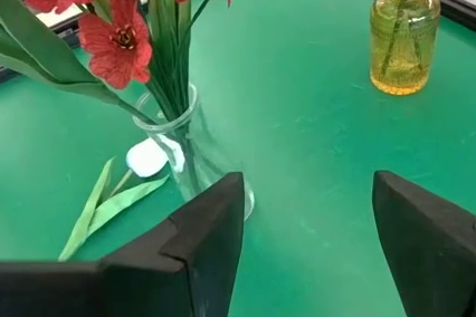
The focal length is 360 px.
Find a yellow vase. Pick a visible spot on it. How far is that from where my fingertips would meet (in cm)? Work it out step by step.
Where the fingertips would meet: at (304, 192), depth ≈ 10.9 cm
Yellow vase: at (407, 5), depth ≈ 33.3 cm
Forward = object depth − fingertip depth = 33.3 − 10.9 = 22.4 cm
Right of the fingertips ≈ 11.7 cm
Down from the fingertips ≈ -13.5 cm
Straight-line distance = √(forward² + right² + down²) = √(22.4² + 11.7² + (-13.5)²) = 28.7 cm
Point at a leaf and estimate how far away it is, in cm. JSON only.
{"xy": [78, 233], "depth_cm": 34.3}
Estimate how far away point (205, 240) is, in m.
0.066
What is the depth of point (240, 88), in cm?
45.7
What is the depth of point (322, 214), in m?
0.328
